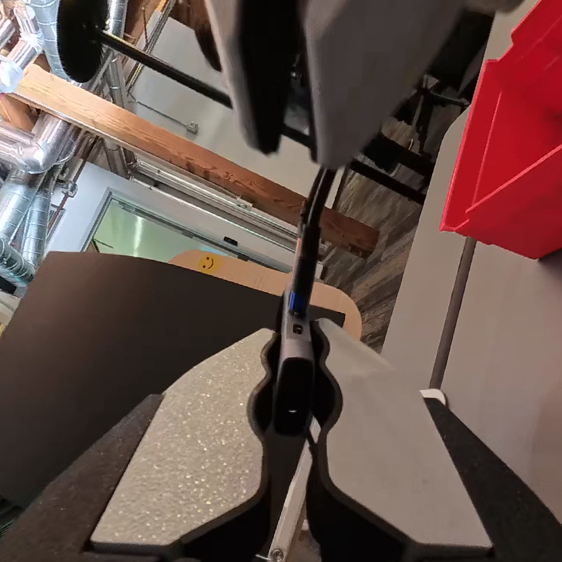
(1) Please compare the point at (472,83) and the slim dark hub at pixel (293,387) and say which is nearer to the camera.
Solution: The slim dark hub at pixel (293,387) is nearer the lens.
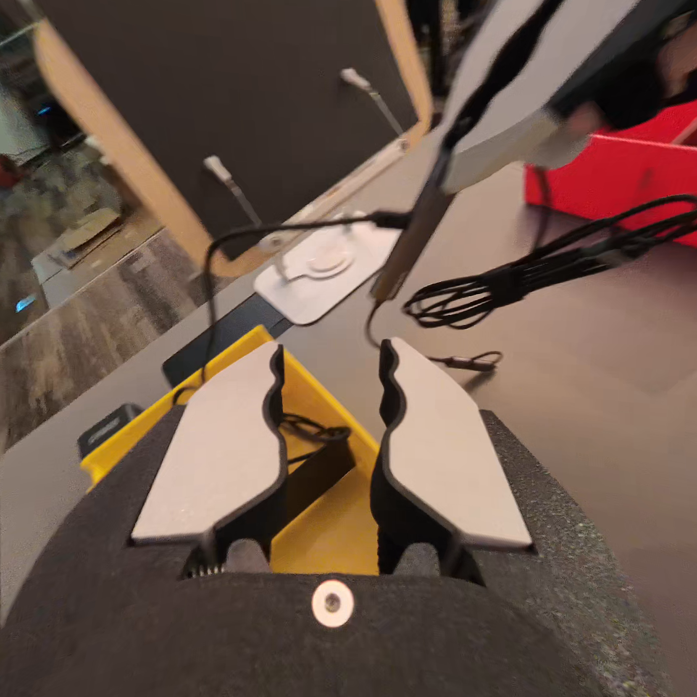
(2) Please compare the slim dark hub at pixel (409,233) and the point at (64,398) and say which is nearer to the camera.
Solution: The slim dark hub at pixel (409,233) is nearer the lens.
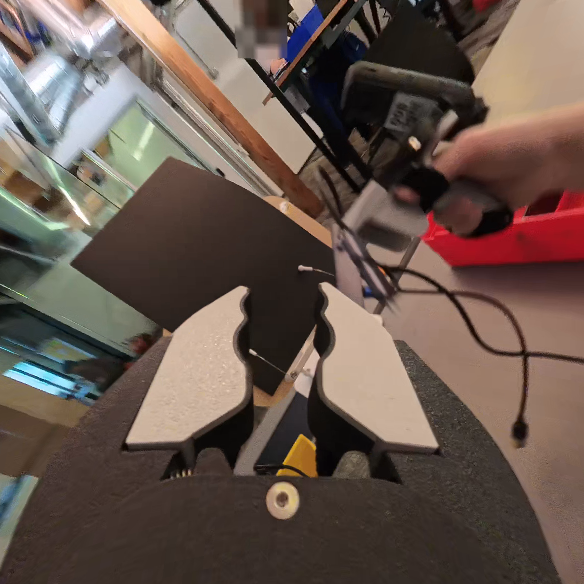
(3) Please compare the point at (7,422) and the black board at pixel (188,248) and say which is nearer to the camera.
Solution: The black board at pixel (188,248) is nearer the lens.
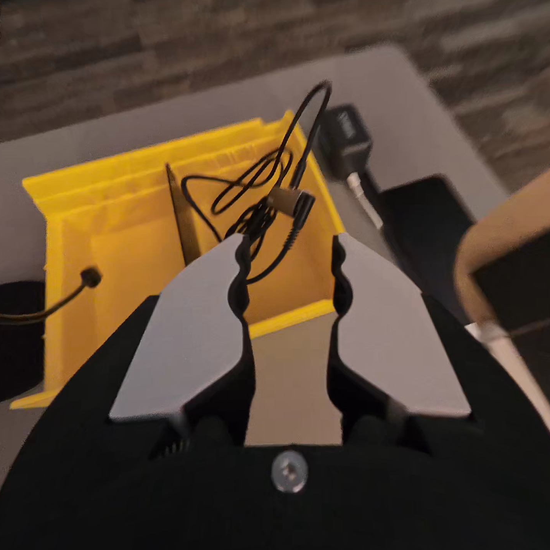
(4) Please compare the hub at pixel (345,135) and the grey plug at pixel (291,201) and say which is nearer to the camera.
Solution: The grey plug is nearer the lens.
